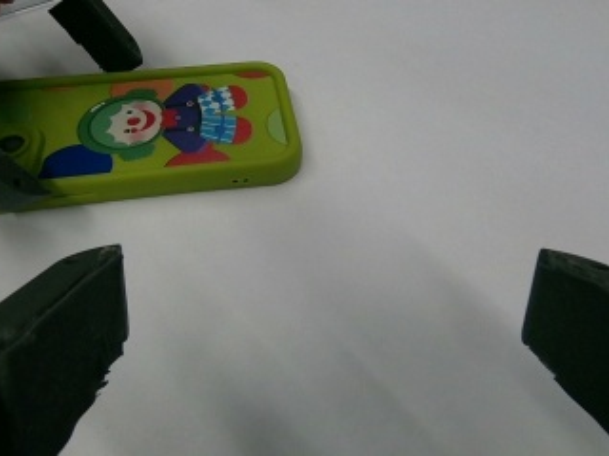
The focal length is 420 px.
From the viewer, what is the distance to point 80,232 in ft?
0.523

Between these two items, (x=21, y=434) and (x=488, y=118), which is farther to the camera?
(x=488, y=118)

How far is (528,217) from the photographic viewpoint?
17.6 centimetres

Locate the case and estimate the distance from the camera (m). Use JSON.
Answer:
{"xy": [128, 130], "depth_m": 0.180}

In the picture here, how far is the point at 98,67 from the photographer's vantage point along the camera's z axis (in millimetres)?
223

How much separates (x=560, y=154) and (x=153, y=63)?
0.710ft

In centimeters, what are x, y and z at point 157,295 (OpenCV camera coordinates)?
(-5.3, 2.4, 14.6)

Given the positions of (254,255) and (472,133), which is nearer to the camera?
(254,255)

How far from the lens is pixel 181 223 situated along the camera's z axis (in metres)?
0.165

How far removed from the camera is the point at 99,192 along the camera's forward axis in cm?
16.4

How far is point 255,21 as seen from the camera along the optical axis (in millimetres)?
262

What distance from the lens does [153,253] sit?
156mm

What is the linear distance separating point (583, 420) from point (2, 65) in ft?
1.011

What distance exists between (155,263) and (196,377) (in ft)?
0.154

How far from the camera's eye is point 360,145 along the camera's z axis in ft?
0.647

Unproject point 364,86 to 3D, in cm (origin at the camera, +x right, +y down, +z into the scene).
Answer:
(3.2, -7.7, 22.5)

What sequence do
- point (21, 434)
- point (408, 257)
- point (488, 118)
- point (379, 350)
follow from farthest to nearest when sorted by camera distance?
point (488, 118)
point (408, 257)
point (379, 350)
point (21, 434)

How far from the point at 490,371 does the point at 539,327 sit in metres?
0.058
